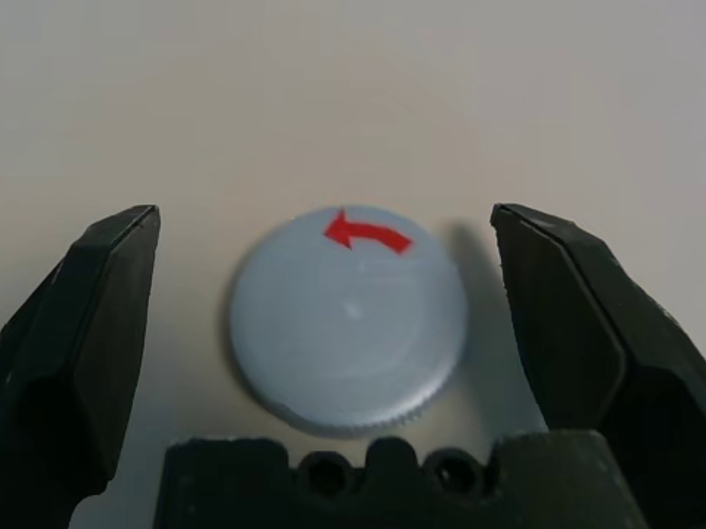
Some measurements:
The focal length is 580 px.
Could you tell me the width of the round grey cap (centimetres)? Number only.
5.2

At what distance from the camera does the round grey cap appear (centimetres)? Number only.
12.5

